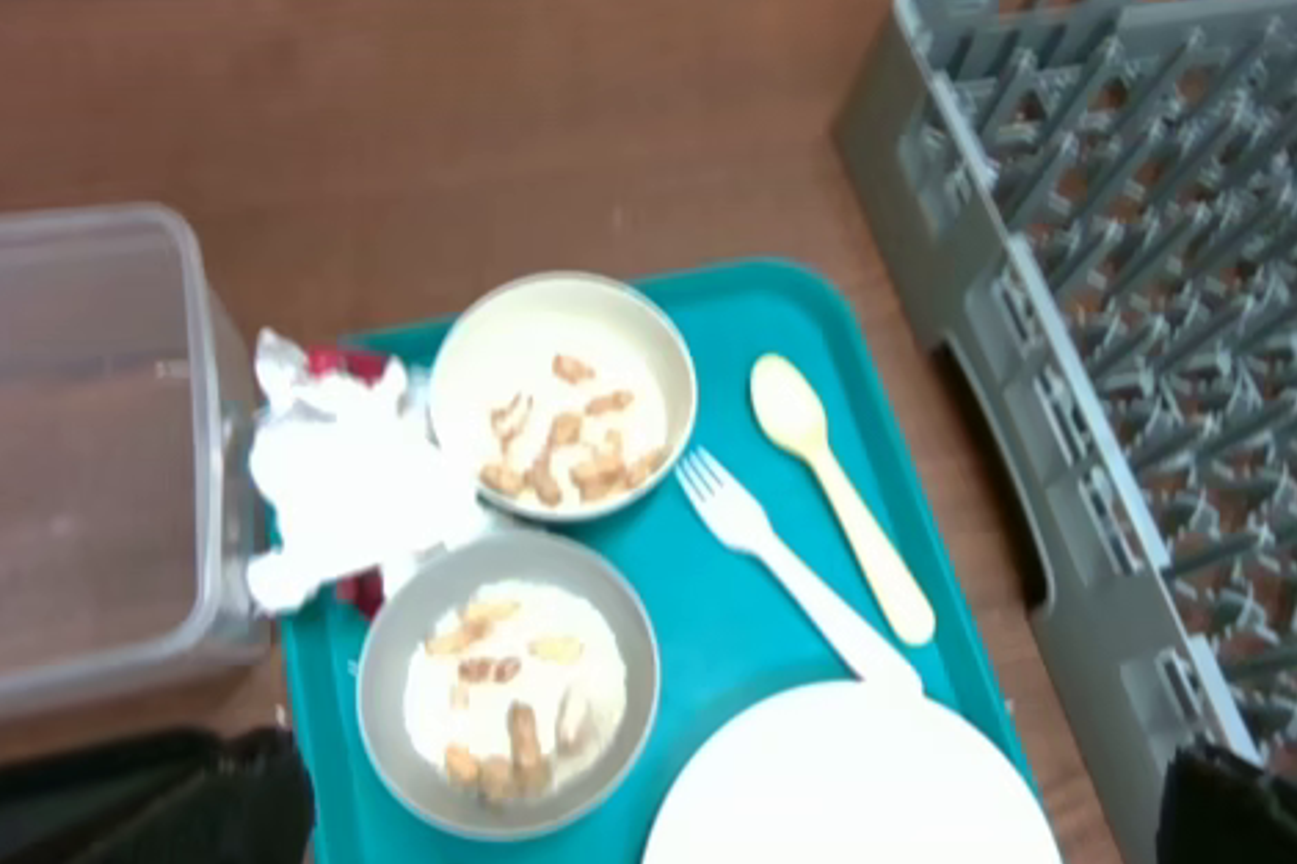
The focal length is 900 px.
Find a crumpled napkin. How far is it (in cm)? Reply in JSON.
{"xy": [349, 484], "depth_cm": 37.0}
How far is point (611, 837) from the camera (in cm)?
38.8
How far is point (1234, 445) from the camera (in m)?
0.49
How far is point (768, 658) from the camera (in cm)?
42.4
